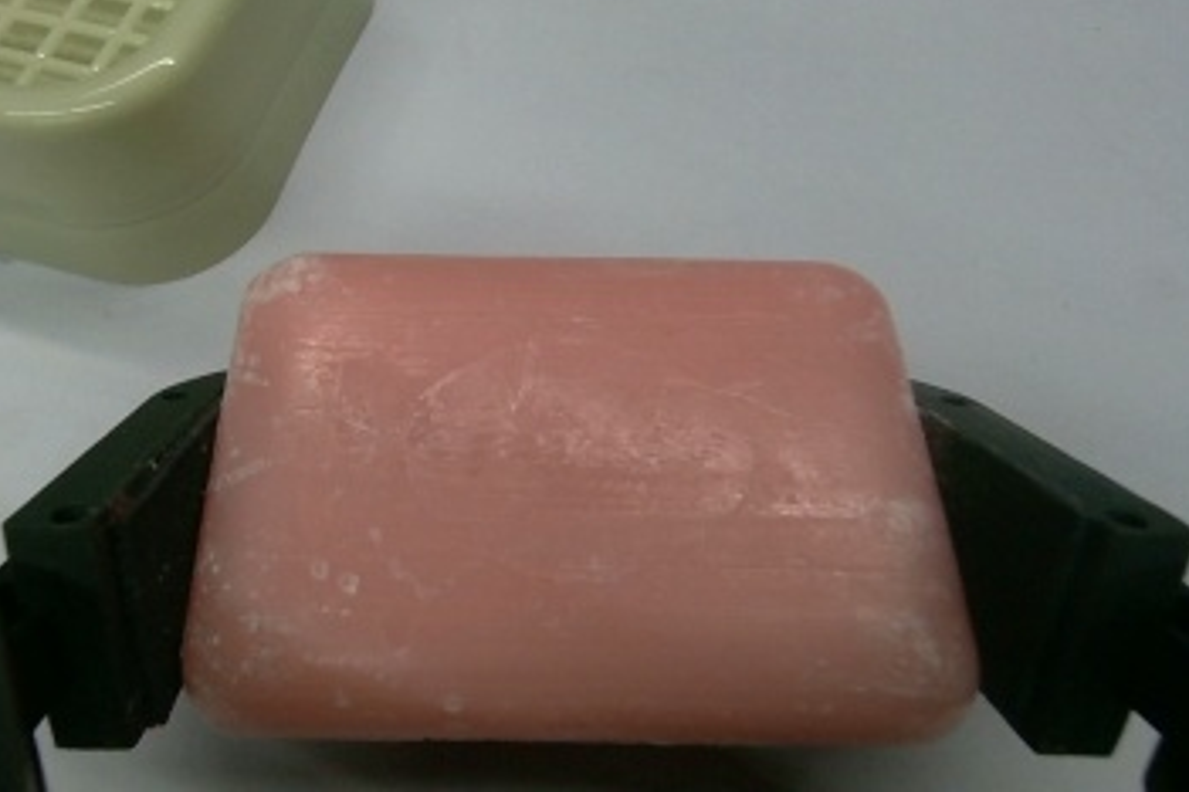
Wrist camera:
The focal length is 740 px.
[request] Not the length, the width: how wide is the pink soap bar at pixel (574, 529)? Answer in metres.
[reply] It measures about 0.05 m.
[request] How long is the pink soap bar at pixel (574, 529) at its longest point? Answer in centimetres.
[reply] I'd guess 7 cm.
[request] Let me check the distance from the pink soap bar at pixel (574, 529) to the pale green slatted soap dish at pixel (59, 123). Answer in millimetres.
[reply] Roughly 81 mm.
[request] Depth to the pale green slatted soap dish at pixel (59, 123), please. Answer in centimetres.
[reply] The pale green slatted soap dish at pixel (59, 123) sits about 9 cm away.
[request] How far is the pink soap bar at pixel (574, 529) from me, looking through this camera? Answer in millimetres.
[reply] Depth: 68 mm.
